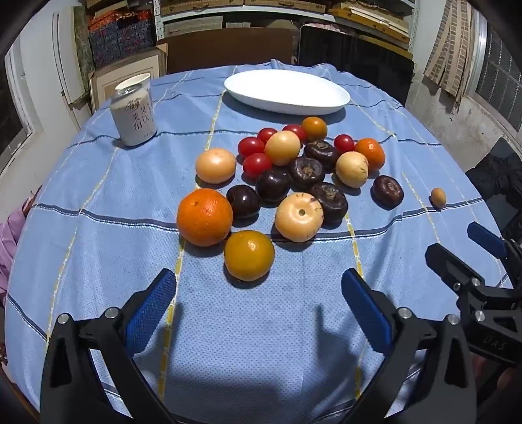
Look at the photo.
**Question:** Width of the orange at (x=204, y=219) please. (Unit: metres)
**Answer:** 0.043 m

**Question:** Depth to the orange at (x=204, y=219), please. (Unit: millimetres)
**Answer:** 142 mm

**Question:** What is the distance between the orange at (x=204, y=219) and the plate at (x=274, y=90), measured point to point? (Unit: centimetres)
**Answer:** 37.2 cm

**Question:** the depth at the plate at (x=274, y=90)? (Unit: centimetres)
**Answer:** 37.9 cm

